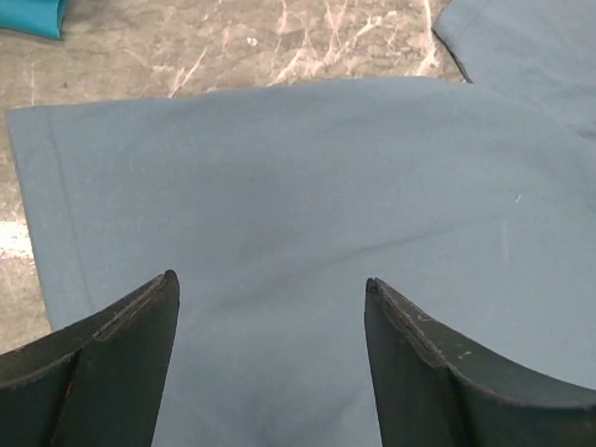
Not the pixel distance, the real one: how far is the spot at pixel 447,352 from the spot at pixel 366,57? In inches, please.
13
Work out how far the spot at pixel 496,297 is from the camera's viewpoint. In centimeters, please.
37
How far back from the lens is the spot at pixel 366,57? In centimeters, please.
37
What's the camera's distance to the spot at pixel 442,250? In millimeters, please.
363
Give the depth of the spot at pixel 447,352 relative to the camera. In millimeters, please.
88
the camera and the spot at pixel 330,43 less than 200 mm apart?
no
